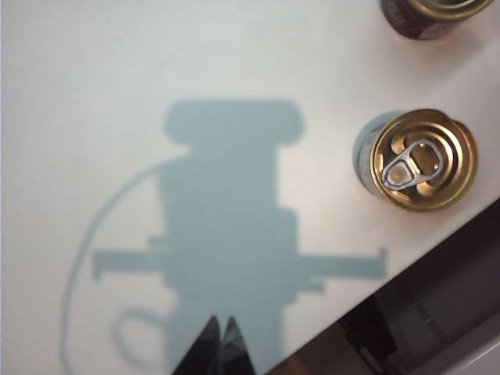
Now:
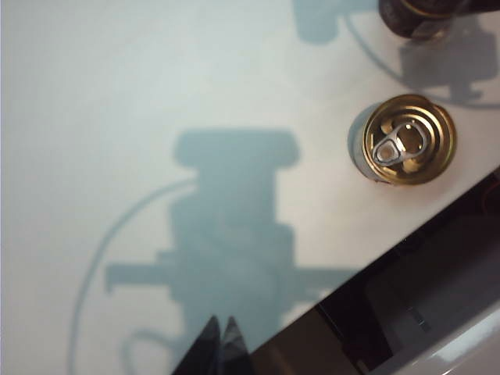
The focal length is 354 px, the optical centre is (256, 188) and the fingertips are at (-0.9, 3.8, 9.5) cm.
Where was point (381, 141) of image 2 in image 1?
[392, 162]
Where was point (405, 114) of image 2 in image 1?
[419, 130]
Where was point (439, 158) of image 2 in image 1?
[457, 181]
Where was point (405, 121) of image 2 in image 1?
[418, 139]
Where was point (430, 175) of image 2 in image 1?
[446, 201]
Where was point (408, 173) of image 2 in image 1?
[421, 197]
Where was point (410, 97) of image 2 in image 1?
[425, 112]
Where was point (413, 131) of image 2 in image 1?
[428, 150]
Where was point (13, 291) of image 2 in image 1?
out of view
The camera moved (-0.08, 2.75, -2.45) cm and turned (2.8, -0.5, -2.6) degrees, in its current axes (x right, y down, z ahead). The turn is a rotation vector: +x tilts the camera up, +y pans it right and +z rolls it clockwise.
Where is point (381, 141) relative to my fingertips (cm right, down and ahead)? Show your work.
Match in image 1: (392, 162)
Lens distortion: small
With the camera's turn undone = (392, 162) rotated by (-2.8, 0.5, 2.6) degrees = (396, 186)
Disparity in y = 186 - 141 = 45 px
Pixels from centre = 186 - 188 = -2 px
Depth = (focal length · move down - pixels from centre · move ahead) / disparity = (354 · 2.75 - (-2) · (-2.45)) / 45 = (973.5 - 4.9) / 45 = 968.6 / 45 = 21.5 cm
Right of the camera = (x - centre x) · depth / focal length = (381 - 256) · 21.5 / 354 = 7.6 cm
Down from the camera = (y - centre y) · depth / focal length = (141 - 188) · 21.5 / 354 = -2.9 cm
Offset = (right, down, depth) - fingertips = (7.6, -2.9, 21.5) - (-0.9, 3.8, 9.5) = (8.5, -6.7, 12.0) cm
If I closed now, would that point be between the fingertips? no
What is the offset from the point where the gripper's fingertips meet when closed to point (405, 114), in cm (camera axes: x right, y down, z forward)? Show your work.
Match in image 1: (419, 130)
Lens distortion: small
With the camera's turn undone = (419, 130) rotated by (-2.8, 0.5, 2.6) degrees = (424, 155)
Disparity in y = 155 - 114 = 41 px
Pixels from centre = 155 - 188 = -33 px
Depth = (focal length · move down - pixels from centre · move ahead) / disparity = (354 · 2.75 - (-33) · (-2.45)) / 41 = (973.5 - 80.85) / 41 = 892.65 / 41 = 21.8 cm
Right of the camera = (x - centre x) · depth / focal length = (405 - 256) · 21.8 / 354 = 9.2 cm
Down from the camera = (y - centre y) · depth / focal length = (114 - 188) · 21.8 / 354 = -4.6 cm
Offset = (right, down, depth) - fingertips = (9.2, -4.6, 21.8) - (-0.9, 3.8, 9.5) = (10.1, -8.4, 12.3) cm
If I closed now, would that point be between the fingertips? no
